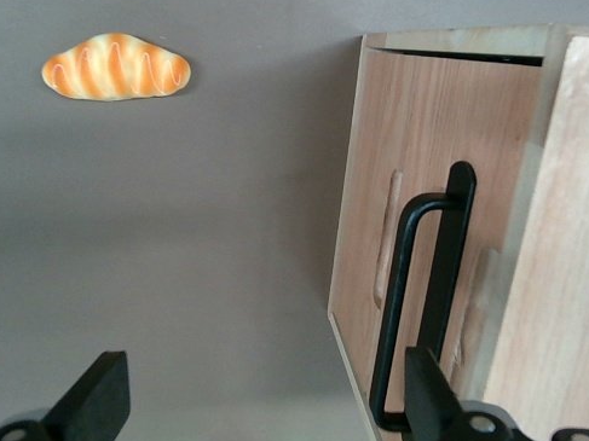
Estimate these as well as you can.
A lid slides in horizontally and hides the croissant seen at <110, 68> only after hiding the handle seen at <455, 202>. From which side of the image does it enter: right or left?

right

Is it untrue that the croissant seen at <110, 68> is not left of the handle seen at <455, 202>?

yes

